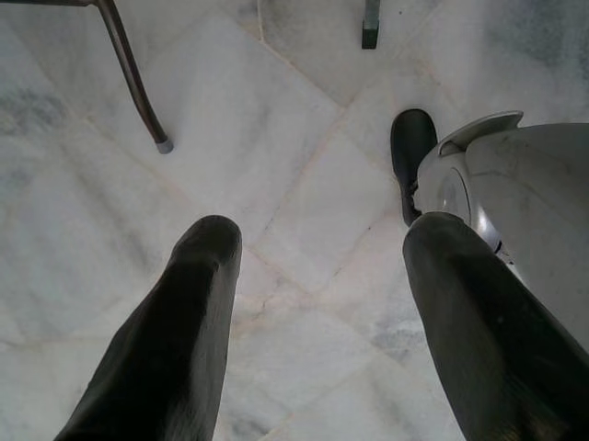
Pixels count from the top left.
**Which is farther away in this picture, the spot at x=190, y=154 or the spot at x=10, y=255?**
spot at x=10, y=255

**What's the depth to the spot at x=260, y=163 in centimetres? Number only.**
61.4

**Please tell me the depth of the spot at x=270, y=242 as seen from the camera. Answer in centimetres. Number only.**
64.7

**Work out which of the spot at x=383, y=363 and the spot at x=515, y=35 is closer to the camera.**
spot at x=515, y=35

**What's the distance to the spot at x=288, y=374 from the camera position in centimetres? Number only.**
71.3

